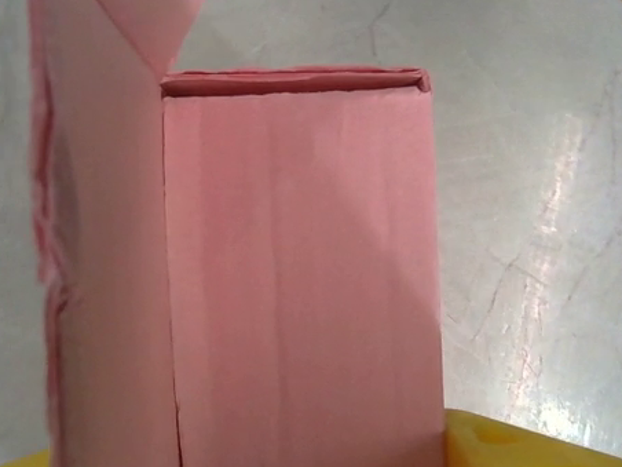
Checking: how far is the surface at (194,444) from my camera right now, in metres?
about 0.075 m
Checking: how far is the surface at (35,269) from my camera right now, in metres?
about 0.174 m
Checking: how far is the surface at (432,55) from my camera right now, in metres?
about 0.183 m
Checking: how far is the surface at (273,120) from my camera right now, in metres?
about 0.075 m
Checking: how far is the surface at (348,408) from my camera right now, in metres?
about 0.075 m
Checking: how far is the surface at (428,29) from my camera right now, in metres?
about 0.183 m
